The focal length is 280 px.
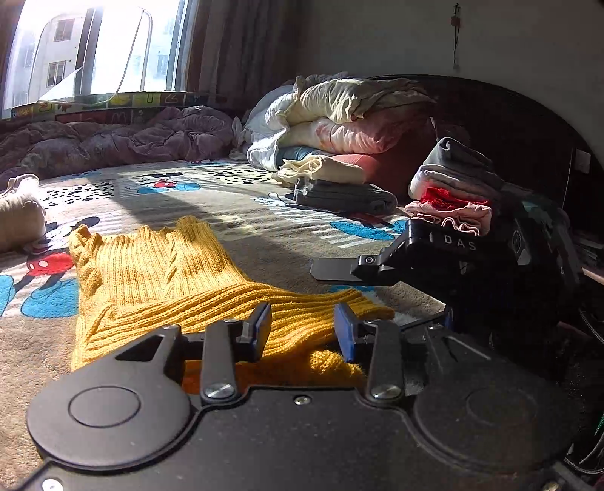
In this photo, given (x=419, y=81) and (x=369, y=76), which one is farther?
(x=369, y=76)

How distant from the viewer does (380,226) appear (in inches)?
22.59

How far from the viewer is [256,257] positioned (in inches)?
14.67

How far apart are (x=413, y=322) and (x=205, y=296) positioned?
0.666ft

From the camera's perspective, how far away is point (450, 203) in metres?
0.588

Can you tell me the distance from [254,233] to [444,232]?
1.152ft

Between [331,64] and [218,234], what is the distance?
64.32 inches

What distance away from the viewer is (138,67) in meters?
1.261

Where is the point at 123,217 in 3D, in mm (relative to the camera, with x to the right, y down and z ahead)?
(-338, -49, 448)

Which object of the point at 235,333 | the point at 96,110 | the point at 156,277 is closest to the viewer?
the point at 235,333

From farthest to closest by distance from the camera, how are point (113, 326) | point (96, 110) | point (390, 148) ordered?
point (96, 110)
point (390, 148)
point (113, 326)

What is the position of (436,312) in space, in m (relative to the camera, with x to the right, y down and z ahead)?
(0.149, 0.078, 0.285)

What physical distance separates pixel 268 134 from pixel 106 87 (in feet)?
3.686

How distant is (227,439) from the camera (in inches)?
1.80

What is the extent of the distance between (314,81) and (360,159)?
1.796 feet

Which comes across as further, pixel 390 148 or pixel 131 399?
pixel 390 148

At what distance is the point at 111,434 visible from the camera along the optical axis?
39 mm

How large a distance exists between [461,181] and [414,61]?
1002 mm

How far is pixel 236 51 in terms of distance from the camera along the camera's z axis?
1552 mm

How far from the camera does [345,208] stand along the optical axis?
0.660 meters

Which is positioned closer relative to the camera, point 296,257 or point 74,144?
point 296,257

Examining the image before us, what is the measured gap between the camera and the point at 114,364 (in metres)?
0.062

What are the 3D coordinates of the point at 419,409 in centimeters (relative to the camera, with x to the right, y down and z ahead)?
(2.6, 3.7, 5.2)
